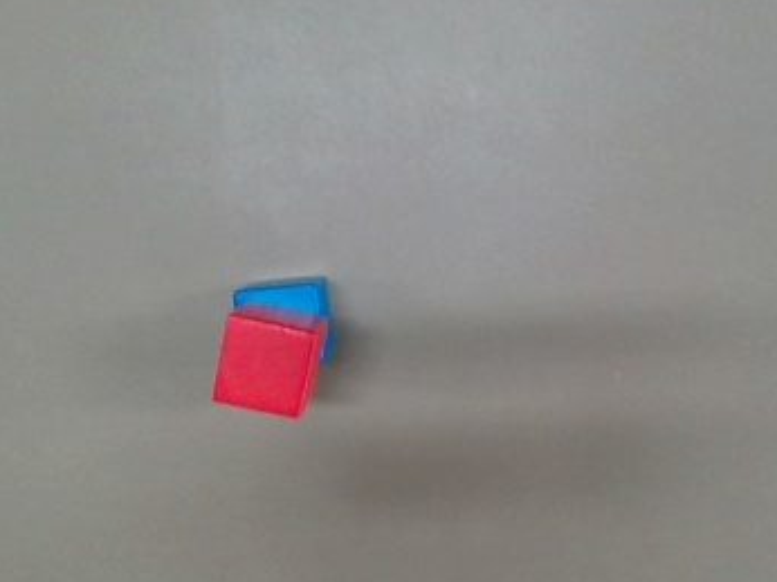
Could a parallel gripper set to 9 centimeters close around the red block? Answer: yes
